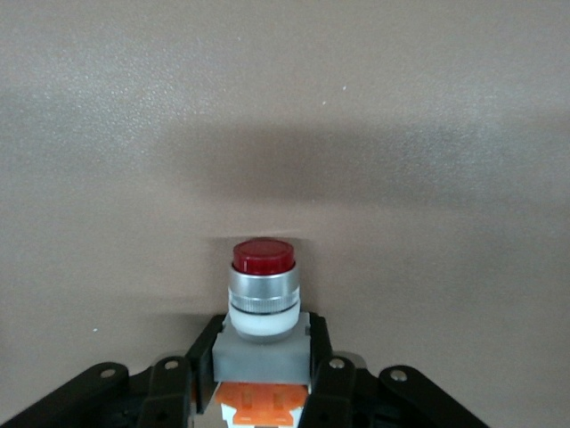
how far point x=392, y=81 from the button block located at x=263, y=302
Tell me briefly. Answer: Best guess: 4.0 inches.
I need to know if the button block located at x=263, y=302 is closer than 12 inches to the camera. True or false? Answer: true
Tell me how far into the scene point x=392, y=81 sits, measured from the camera. Tell me briefly. Answer: Depth: 5.4 inches.
What distance separates point x=469, y=27 from the camera? Tell me briefly. Answer: The depth is 5.3 inches.
Work out whether point x=265, y=29 or point x=72, y=316 is the more distant one. Tell me briefly. Answer: Point x=72, y=316 is deeper.
I need the actual distance from point x=199, y=77 to point x=429, y=43, not the on-screen one. Tell me briefly. Answer: 3.6 inches or so.
How far would I have to move to get from point x=265, y=29 to point x=72, y=316 in a straight line? Tell me briefly. Answer: The distance is about 5.7 inches.
